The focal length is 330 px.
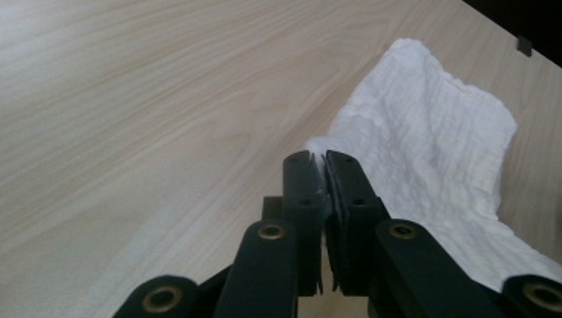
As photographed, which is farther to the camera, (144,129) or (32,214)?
(144,129)

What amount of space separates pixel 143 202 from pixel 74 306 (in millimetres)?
51

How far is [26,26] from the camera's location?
0.663 feet

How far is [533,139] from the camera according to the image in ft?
1.037

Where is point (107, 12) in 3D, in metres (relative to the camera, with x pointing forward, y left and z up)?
(0.230, 0.119, 0.101)

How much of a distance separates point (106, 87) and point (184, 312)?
7.06 inches

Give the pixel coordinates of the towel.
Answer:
[429, 150]

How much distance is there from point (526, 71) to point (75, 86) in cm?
47.3

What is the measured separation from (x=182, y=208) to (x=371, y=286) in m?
0.118

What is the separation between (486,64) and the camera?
0.373m

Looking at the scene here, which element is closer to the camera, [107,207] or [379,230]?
[379,230]

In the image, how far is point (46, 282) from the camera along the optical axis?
0.136 meters

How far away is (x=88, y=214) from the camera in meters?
0.155

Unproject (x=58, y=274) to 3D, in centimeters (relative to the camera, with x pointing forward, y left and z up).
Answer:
(13.8, 9.2, -4.8)

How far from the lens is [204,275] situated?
15.6cm

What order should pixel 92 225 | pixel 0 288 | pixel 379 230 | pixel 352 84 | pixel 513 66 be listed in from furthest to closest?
pixel 513 66 → pixel 352 84 → pixel 92 225 → pixel 0 288 → pixel 379 230

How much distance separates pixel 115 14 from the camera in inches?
9.12

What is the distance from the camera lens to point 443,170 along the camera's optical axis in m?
0.194
